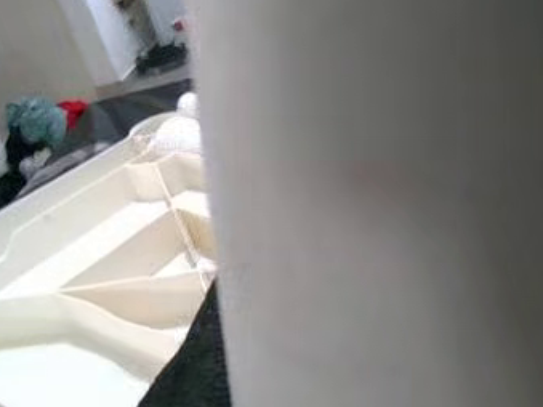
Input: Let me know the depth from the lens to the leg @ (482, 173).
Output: 4.6 cm
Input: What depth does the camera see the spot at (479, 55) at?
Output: 4.4 cm
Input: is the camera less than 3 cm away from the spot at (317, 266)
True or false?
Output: false
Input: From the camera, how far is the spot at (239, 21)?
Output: 5.2 cm
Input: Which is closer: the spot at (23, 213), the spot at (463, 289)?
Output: the spot at (463, 289)
